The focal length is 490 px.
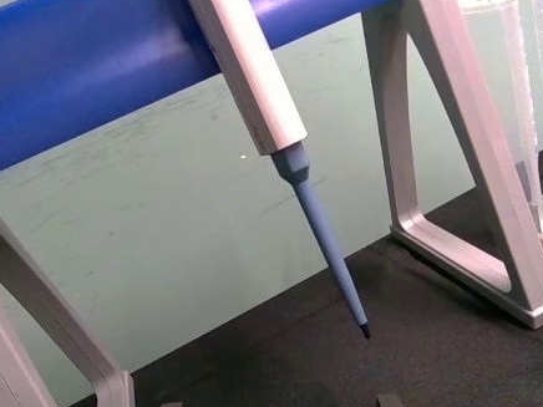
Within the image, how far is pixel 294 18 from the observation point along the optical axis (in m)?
0.25

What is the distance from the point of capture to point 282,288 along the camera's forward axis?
2.625ft

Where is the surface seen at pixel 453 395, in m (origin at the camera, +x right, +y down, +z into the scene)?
(0.105, 0.111, 0.280)

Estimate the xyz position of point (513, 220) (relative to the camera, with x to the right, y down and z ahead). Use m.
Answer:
(0.143, 0.010, 0.292)

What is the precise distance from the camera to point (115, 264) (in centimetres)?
68.3

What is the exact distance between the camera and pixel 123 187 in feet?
2.16

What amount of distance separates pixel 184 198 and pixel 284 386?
0.41 metres

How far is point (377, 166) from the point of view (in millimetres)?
803

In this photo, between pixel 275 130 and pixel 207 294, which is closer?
pixel 275 130

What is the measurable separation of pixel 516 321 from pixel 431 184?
1.868ft

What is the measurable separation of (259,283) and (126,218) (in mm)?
238

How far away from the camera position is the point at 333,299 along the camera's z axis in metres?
0.40

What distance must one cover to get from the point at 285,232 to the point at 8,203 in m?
0.40

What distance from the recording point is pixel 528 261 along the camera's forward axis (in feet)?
0.98

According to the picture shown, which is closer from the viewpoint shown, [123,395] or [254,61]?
[254,61]

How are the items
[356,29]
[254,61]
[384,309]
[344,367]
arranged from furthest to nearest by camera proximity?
[356,29] → [384,309] → [344,367] → [254,61]

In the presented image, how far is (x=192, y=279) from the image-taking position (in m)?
0.74

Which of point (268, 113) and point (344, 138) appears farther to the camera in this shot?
point (344, 138)

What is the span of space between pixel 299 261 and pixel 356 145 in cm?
20.8

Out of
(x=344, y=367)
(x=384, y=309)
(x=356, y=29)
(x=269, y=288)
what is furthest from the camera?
(x=269, y=288)

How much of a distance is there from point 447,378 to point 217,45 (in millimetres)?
230

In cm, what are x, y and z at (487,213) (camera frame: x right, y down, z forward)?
(12.9, 0.6, 29.5)

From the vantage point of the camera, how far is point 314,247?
805mm
